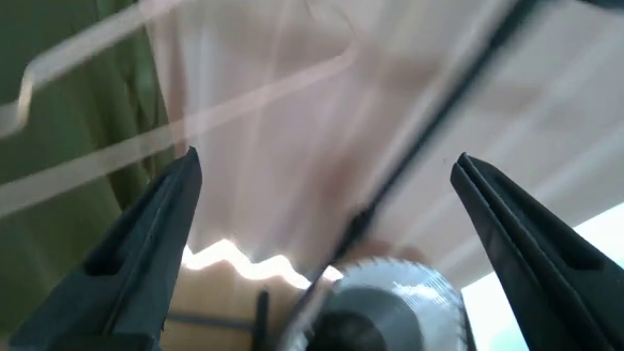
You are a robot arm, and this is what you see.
(1) what depth is pixel (214,348) at
A) 211.4 cm
B) 96.5 cm
Solution: B
(2) So is pixel (335,69) further from the camera than 130 cm, would you say?
A) Yes
B) No
Solution: B
(3) In this picture, how far from the camera is pixel (217,225)?
A) 50.5 cm
B) 462.5 cm
C) 221.0 cm
D) 105.6 cm
Solution: D
(4) I want to know how far pixel (621,30) is from pixel (268,63).
A) 53.7 cm
B) 111.2 cm
Solution: A
(5) Judging from the image, how far is pixel (549,58) from pixel (537,104)?
A) 31.8 cm
B) 17.3 cm
C) 9.4 cm
Solution: C
